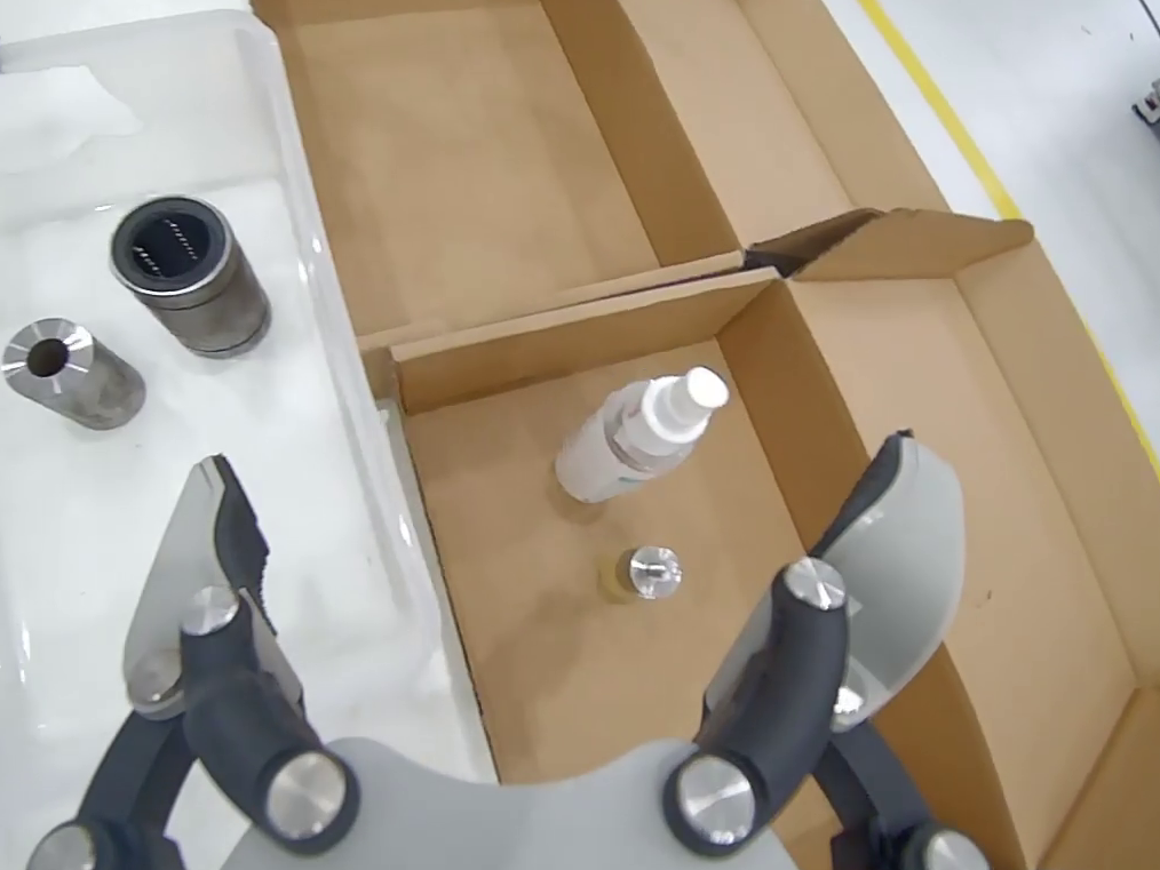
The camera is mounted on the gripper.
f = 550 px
breadth of the metal cylinder at 175,253 (millimetres)	50
spatial distance the metal cylinder at 175,253 to the cardboard box at 1065,721 (millimetres)	520
